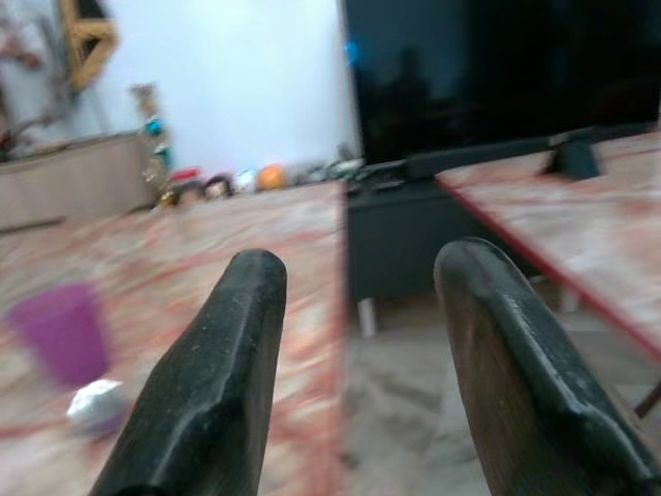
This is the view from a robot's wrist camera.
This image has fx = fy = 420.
Camera distance of the surface at <10, 451>? Reply in plain English.
=> 33.0 cm or so.
Camera distance of the cup @ <62, 330>? Reply in plain English.
=> 36.7 cm or so.
Camera distance of the surface at <80, 279>? Reply in plain English.
=> 67.2 cm or so.
Camera distance of the surface at <4, 419>? Reply in plain English.
=> 36.9 cm or so.
Camera distance of the surface at <340, 225>? Reply in plain English.
=> 70.1 cm or so.
Camera distance of the surface at <205, 225>? Reply in plain English.
=> 83.8 cm or so.
From the viewpoint of this shot, is the surface at <467, 195> under 42 cm away?
=> No
